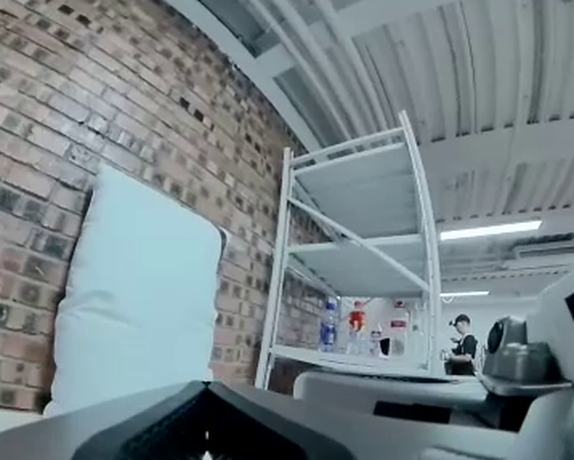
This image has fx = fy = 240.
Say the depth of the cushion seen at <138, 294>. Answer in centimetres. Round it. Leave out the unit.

37

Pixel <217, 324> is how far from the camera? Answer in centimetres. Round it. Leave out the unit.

77

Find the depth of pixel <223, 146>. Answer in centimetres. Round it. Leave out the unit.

97

